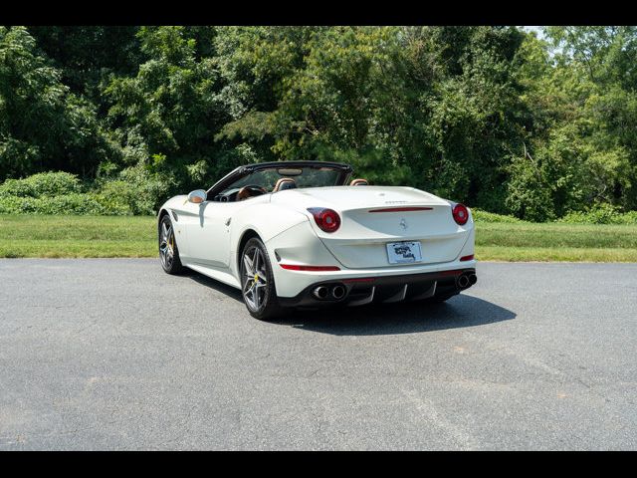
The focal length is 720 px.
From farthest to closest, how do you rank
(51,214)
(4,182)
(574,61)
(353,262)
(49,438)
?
(574,61), (4,182), (51,214), (353,262), (49,438)

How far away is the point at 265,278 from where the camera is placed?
20.3ft

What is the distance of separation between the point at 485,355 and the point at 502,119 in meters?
29.3

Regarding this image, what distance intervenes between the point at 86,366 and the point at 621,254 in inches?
387

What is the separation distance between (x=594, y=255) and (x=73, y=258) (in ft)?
26.5

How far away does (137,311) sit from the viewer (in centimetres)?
652

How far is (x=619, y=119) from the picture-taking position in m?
41.4

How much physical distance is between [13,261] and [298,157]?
790 inches

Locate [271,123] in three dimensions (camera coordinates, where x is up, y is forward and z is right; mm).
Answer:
(4626, 29062, -1902)

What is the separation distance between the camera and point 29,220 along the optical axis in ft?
58.2

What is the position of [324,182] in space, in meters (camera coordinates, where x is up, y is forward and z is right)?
(0.59, 7.60, 0.07)

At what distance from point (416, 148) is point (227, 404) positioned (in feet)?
93.9

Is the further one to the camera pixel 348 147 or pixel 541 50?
pixel 541 50

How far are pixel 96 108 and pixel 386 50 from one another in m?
13.9

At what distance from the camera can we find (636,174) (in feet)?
132

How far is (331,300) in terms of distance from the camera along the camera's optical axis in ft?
19.0

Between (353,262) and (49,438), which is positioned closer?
(49,438)

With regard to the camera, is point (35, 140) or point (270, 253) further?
point (35, 140)

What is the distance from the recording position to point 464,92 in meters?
32.7

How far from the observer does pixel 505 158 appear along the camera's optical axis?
3269 cm

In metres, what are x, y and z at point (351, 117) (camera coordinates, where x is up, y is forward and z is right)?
(4.97, 29.42, 1.36)

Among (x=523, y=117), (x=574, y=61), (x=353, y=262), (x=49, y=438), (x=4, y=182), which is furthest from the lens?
(x=574, y=61)

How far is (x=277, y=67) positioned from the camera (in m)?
29.7
